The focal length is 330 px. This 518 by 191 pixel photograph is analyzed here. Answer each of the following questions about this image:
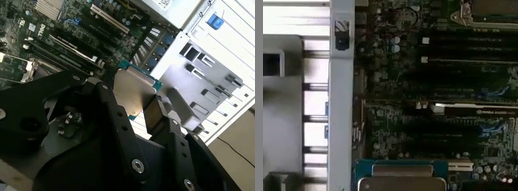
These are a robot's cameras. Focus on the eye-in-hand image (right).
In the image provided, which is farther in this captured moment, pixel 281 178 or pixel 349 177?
pixel 281 178

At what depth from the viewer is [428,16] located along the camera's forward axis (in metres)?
0.373

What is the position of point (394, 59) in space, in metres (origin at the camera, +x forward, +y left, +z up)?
(0.376, -0.004, 0.041)

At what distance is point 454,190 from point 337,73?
0.232 meters

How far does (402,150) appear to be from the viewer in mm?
384

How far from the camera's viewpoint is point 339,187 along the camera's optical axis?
231 mm

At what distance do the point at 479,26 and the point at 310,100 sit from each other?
0.216 metres

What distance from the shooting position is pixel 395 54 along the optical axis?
1.231ft

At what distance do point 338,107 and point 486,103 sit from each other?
0.154 m

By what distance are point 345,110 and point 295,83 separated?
7.29 inches

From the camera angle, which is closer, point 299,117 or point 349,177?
point 349,177

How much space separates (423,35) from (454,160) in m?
0.148

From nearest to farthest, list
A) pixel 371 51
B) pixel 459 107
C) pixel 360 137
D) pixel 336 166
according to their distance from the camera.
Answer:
pixel 336 166, pixel 360 137, pixel 459 107, pixel 371 51

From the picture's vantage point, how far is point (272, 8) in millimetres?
388

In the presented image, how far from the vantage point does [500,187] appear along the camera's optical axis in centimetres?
38.4

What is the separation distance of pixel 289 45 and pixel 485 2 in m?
0.231

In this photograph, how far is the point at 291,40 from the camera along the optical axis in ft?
1.271

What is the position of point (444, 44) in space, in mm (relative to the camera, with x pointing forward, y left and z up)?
(372, -60, 57)

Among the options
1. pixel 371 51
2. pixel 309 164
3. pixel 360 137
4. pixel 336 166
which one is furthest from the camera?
pixel 309 164

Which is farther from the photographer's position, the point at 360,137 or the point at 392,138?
the point at 392,138

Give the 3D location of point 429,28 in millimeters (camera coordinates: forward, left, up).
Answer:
(374, -44, 75)

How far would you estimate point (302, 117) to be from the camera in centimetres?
39.7

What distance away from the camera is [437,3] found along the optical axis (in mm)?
368
